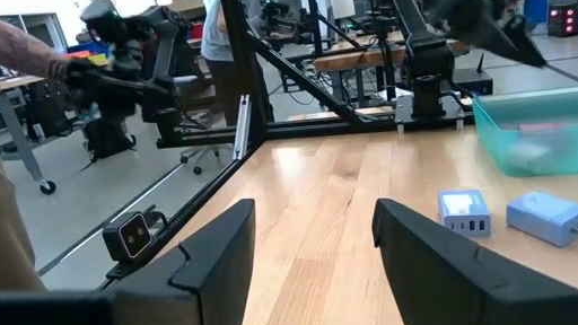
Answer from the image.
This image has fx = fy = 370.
Query: Measured from the camera, is the surface at [215, 141] farther than the surface at [79, 237]? Answer yes or no.
Result: No.
Query: From the camera, how far is the surface at [414, 61]? Reply in plain English.
Result: The depth of the surface at [414, 61] is 0.656 metres.
Query: Is the surface at [499, 168] at a shallower depth than the surface at [490, 279]? Answer yes or no.
Result: No.
Query: How far into the scene is the surface at [145, 192], counting from the camera? Reply in plain English.
Result: Looking through the camera, the surface at [145, 192] is about 2.916 metres away.
Query: What's the straight distance from the surface at [215, 141] over to the surface at [79, 237]? Reply in plain English.
Result: As the crow flies, the surface at [215, 141] to the surface at [79, 237] is 2.013 metres.
